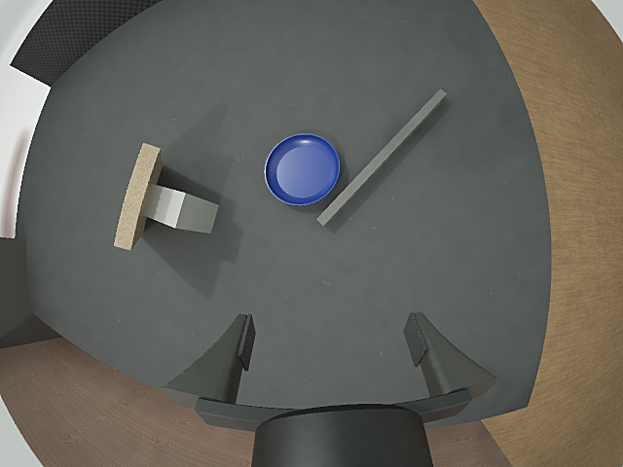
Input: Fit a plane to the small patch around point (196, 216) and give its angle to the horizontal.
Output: 90 degrees
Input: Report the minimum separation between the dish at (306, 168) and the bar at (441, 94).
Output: 1.1cm
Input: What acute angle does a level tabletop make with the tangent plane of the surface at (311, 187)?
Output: 0 degrees
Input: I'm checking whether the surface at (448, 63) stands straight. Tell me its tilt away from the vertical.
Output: 90 degrees
